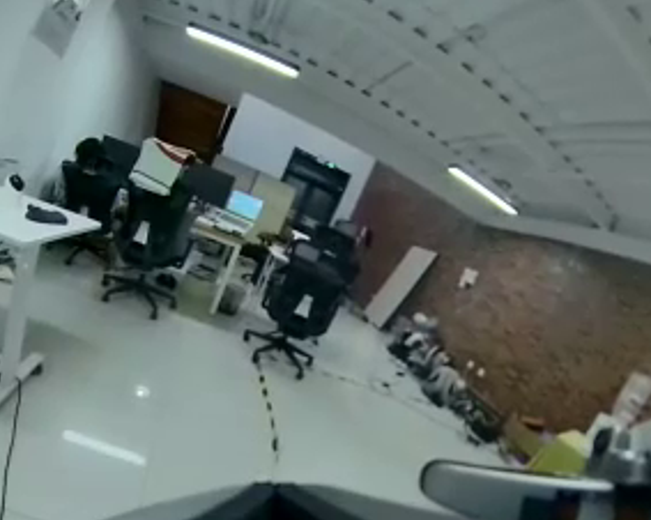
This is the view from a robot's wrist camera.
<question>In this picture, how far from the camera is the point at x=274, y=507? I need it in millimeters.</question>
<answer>89 millimeters.</answer>
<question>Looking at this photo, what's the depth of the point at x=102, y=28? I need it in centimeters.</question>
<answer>251.9 centimeters.</answer>
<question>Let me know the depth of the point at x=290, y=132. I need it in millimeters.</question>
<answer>5676 millimeters.</answer>
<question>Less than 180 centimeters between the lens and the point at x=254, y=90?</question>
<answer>No.</answer>
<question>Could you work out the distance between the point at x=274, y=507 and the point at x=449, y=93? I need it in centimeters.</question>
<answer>392.7 centimeters.</answer>
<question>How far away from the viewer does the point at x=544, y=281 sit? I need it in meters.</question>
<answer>4.355 meters.</answer>
